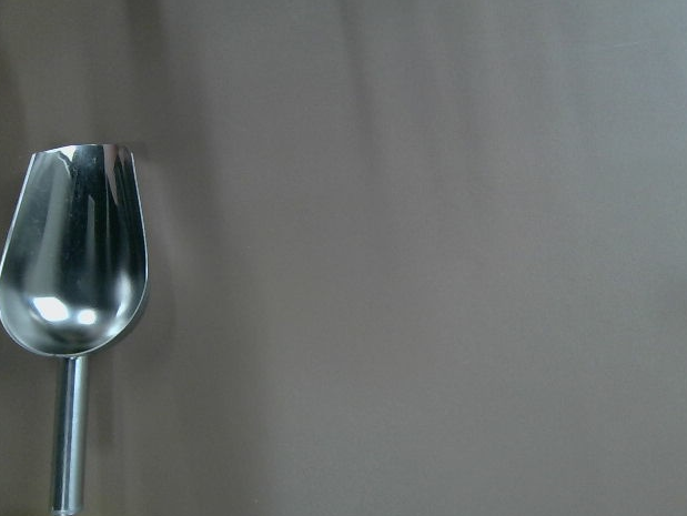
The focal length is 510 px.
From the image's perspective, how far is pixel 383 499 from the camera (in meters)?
0.364

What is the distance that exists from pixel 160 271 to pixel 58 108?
0.139 meters

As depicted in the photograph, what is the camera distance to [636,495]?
14.20 inches

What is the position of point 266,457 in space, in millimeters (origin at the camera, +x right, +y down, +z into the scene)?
(-54, 142, 365)

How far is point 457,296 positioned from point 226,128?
8.04 inches

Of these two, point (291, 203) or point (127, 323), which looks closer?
point (127, 323)

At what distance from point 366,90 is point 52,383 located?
307mm

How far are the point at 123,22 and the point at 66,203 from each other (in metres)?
0.138

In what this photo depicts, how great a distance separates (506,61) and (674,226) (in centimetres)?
16.8

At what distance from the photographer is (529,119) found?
1.194 feet

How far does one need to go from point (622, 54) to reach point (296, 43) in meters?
0.233

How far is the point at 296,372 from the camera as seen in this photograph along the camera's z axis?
36.6 centimetres

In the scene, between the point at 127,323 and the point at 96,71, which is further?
the point at 96,71

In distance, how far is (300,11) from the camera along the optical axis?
1.205 feet

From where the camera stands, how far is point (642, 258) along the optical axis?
1.188ft

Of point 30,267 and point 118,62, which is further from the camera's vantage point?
point 118,62

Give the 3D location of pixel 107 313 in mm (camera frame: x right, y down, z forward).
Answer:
(-155, 37, 340)

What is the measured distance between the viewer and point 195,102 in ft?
1.207

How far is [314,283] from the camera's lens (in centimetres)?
36.6

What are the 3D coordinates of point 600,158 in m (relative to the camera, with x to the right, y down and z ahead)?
(0.183, -0.071, 0.363)

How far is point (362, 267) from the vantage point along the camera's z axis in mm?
365
